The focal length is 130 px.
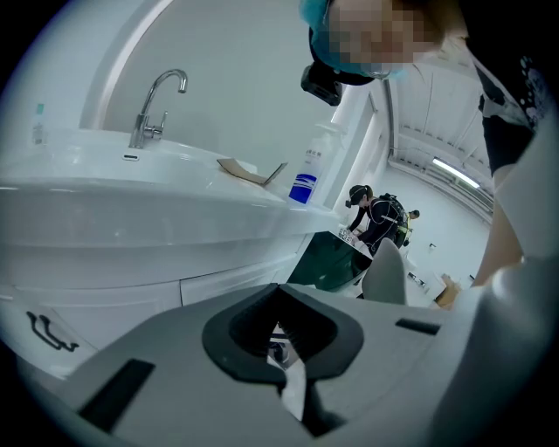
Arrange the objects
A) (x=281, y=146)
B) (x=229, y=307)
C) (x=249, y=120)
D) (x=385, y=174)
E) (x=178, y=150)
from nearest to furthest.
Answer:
1. (x=229, y=307)
2. (x=178, y=150)
3. (x=249, y=120)
4. (x=281, y=146)
5. (x=385, y=174)

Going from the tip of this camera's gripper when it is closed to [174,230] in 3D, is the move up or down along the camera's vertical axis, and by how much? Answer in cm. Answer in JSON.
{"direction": "up", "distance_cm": 4.5}

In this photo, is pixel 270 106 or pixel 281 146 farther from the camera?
pixel 281 146

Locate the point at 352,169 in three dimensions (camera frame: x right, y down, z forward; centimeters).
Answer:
(123.3, -85.9, 193.3)

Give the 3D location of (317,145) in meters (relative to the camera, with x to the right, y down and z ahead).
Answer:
(0.100, -0.195, 0.302)

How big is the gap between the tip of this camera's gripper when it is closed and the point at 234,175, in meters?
0.44

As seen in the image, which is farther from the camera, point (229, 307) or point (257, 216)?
point (257, 216)

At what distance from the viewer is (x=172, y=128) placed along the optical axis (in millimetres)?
438

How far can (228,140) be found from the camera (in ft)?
2.15

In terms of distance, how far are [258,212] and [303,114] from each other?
3.625ft

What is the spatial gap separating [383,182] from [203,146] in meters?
4.01

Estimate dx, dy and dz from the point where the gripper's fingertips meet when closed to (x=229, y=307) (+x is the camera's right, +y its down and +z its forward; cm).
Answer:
(-3.6, -0.3, -4.5)

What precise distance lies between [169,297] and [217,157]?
1.740 ft

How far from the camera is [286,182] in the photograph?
113.4 cm

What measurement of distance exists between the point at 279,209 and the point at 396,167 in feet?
13.71

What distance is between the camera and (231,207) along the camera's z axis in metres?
0.13

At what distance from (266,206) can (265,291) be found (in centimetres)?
9.9

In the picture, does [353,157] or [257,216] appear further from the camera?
[353,157]

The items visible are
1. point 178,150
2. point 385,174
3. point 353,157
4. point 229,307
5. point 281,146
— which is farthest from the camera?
point 385,174

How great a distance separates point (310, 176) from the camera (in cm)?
32.6

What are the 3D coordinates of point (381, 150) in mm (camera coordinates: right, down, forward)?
(2190, -1508, 2167)

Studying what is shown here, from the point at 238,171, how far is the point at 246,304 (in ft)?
1.61

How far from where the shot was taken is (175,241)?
0.10 meters

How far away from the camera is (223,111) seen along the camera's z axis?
1.776 feet

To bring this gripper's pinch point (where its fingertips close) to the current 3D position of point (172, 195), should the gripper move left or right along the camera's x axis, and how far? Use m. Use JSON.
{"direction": "left", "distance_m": 0.090}

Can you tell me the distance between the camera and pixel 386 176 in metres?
2.80

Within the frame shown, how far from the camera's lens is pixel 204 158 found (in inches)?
17.83
